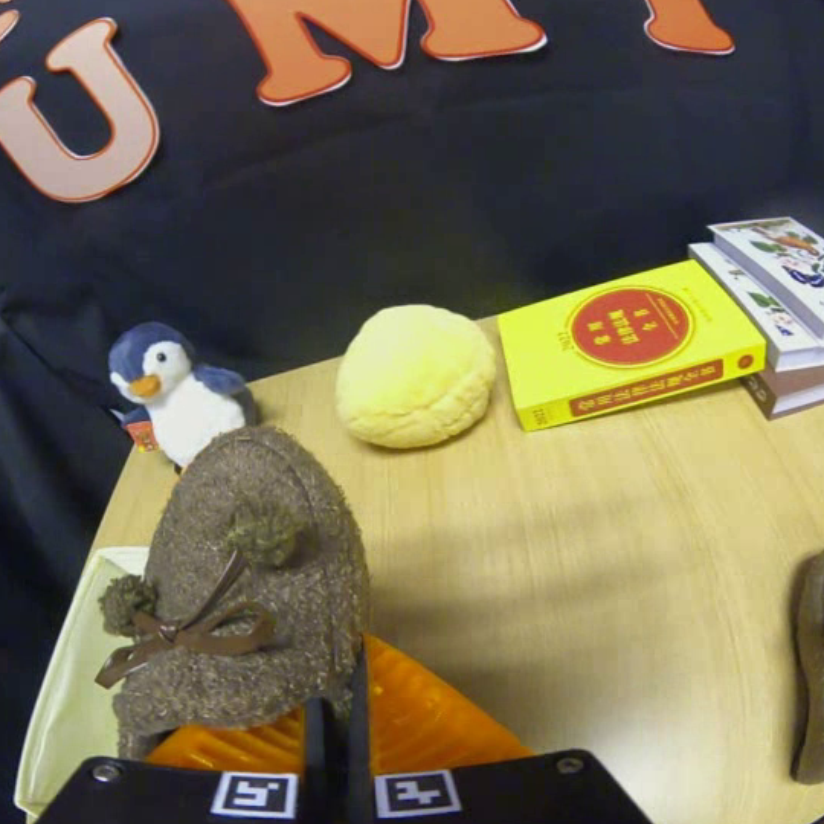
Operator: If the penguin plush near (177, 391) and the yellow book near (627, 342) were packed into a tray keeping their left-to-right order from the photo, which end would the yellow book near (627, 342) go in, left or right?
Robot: Right
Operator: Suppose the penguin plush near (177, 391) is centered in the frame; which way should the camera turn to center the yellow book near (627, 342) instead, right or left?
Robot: Right
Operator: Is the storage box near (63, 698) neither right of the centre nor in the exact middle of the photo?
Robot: Yes
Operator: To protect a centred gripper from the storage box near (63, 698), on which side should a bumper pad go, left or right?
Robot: Left
